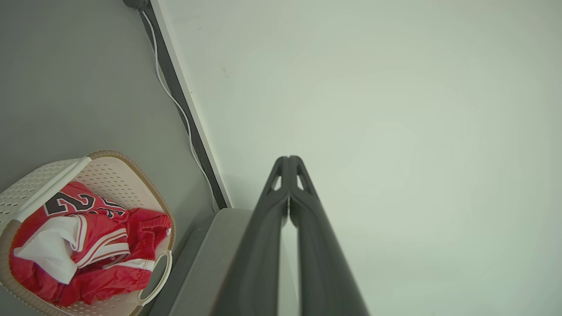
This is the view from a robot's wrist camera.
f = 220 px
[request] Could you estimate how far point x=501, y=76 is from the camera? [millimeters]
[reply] 481mm
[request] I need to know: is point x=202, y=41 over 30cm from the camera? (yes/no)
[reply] yes
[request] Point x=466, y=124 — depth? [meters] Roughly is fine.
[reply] 0.57m
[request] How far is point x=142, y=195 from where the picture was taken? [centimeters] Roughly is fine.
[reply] 40cm
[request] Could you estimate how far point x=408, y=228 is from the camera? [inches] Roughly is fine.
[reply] 34in
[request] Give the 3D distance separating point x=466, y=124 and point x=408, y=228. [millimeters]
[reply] 485mm
